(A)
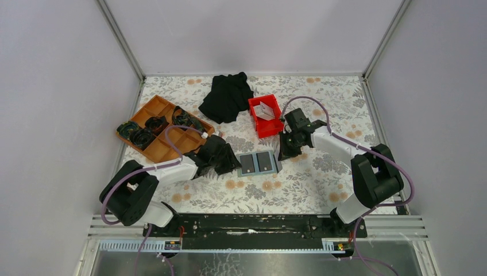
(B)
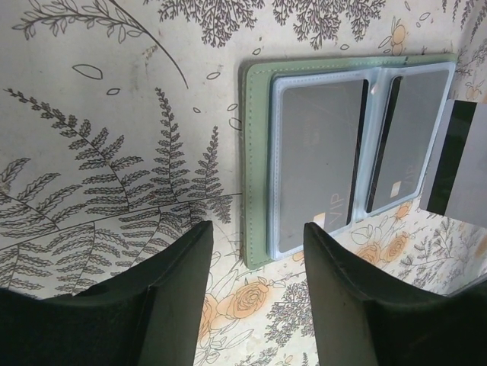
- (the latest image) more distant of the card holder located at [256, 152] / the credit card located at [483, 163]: credit card
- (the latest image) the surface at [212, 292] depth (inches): 6.9
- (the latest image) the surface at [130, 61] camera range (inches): 4.4
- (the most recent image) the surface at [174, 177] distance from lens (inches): 5.4
